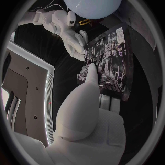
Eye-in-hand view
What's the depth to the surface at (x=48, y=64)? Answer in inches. 47.5
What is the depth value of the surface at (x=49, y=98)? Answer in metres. 1.008
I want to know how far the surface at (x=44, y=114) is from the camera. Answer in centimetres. 79.7
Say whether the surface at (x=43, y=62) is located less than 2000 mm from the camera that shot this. Yes.
